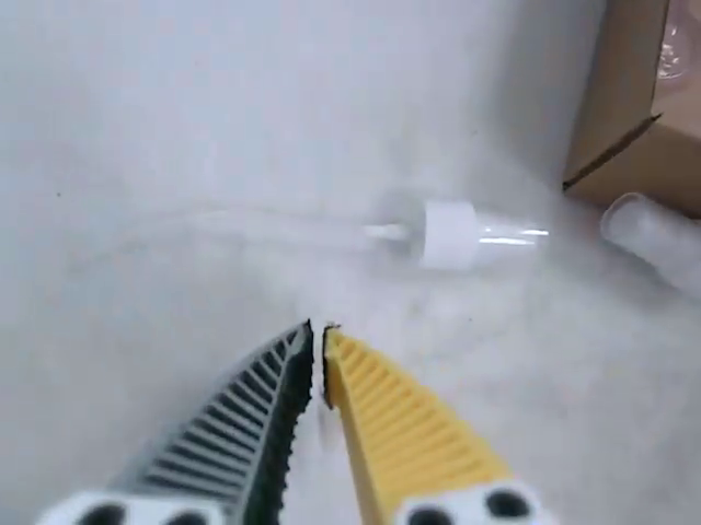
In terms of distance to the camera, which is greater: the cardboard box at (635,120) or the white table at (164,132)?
the white table
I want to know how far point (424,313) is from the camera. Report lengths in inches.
7 inches
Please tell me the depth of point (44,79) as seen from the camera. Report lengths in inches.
7 inches
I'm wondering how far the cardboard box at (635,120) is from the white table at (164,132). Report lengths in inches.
6 inches
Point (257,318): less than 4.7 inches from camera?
nope
